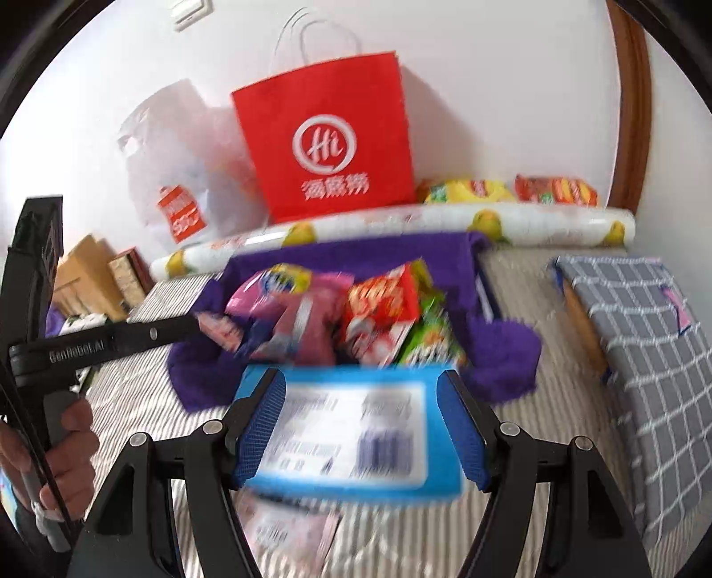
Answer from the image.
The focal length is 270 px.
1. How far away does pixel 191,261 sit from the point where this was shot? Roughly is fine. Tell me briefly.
Pixel 191,261 sits about 39 cm away.
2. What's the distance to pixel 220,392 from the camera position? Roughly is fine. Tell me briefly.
Its depth is about 23 cm.
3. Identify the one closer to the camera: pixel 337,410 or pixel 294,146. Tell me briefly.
Pretty sure it's pixel 337,410.
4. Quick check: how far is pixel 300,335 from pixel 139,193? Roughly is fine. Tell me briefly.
Close to 42 cm.
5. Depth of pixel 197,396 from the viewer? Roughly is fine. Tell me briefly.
It's roughly 23 cm from the lens.
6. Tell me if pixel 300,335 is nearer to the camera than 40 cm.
yes
